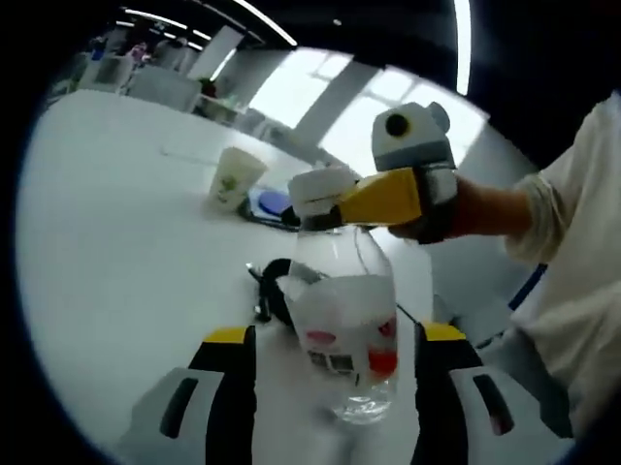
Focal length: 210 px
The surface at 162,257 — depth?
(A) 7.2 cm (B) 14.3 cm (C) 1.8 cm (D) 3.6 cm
(B) 14.3 cm
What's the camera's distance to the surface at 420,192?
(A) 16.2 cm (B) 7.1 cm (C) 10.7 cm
(C) 10.7 cm
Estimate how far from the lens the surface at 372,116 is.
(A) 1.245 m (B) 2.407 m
(B) 2.407 m
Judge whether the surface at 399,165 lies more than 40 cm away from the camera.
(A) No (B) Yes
(A) No
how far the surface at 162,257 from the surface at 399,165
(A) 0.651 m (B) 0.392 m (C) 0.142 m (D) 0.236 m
(D) 0.236 m
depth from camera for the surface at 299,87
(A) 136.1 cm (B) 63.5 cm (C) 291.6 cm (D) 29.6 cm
(C) 291.6 cm
